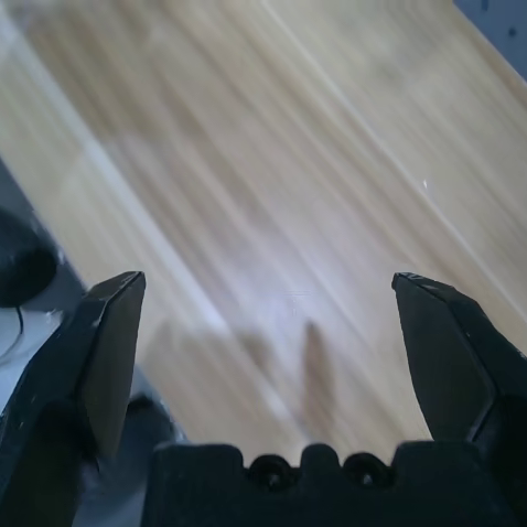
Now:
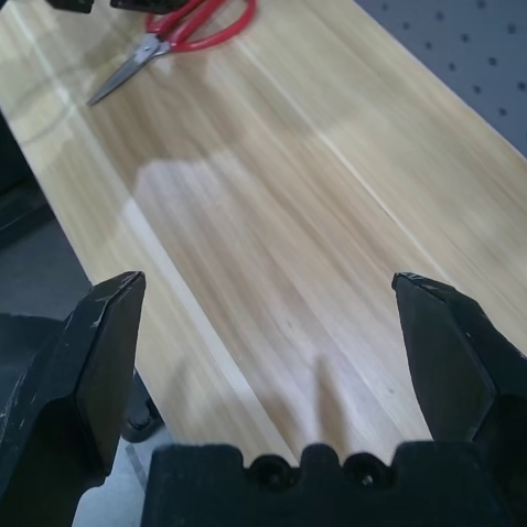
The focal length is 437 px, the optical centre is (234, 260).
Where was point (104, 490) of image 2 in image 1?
hidden
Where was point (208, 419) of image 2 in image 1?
[103, 238]
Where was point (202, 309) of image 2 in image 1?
[94, 134]
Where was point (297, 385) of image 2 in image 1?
[190, 203]
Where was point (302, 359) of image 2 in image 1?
[196, 179]
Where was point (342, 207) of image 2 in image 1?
[239, 30]
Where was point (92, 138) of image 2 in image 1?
out of view
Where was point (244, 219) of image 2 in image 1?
[137, 44]
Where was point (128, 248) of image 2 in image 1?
[13, 76]
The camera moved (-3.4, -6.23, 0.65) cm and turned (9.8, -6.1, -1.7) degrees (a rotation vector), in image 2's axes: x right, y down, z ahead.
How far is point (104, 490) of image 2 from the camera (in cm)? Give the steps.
In image 1: hidden, so can't triangulate
Estimated depth ≈ 77.4 cm
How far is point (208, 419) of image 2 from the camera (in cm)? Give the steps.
In image 1: (103, 238)
Lens distortion: small
Corrected for the turn = (103, 238) rotated by (-9.8, 6.1, 1.7) degrees = (151, 310)
Parallax in y = 310 - 419 = -109 px
Pixels from centre = 310 - 260 = 50 px
Depth = (focal length × move down - pixels from centre × move ahead) / parallax = (437 × (-6.23) - 50 × 0.65) / (-109) = (-2722.51 - 32.5) / (-109) = -2755.01 / (-109) = 25.3 cm
